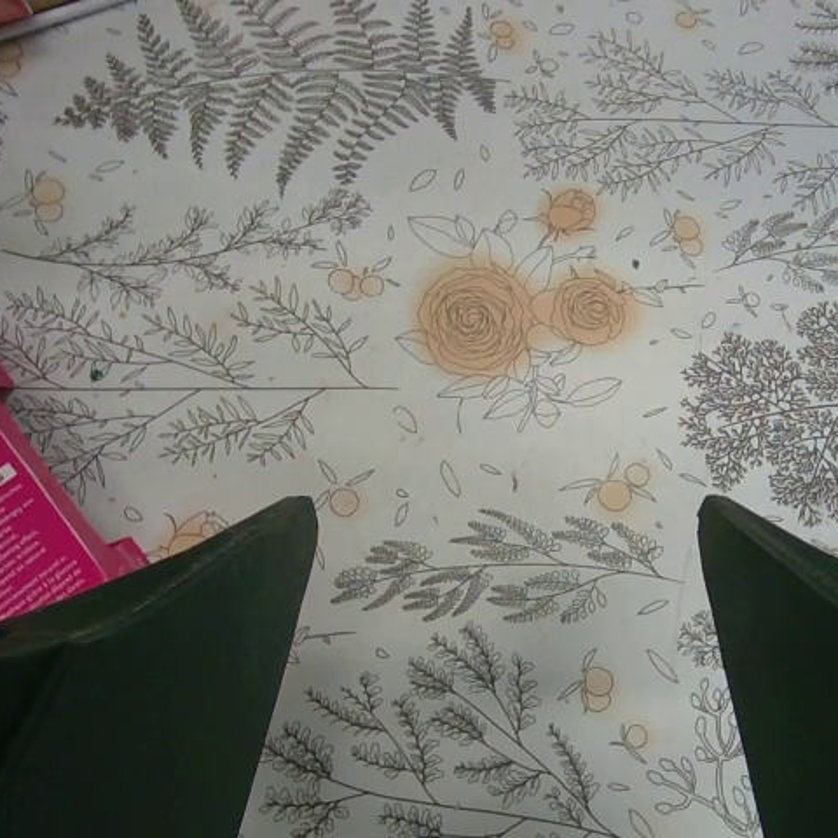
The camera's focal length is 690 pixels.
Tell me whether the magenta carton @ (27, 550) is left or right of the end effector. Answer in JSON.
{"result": "left"}

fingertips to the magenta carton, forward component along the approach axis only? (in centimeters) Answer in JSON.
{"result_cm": 0.5}

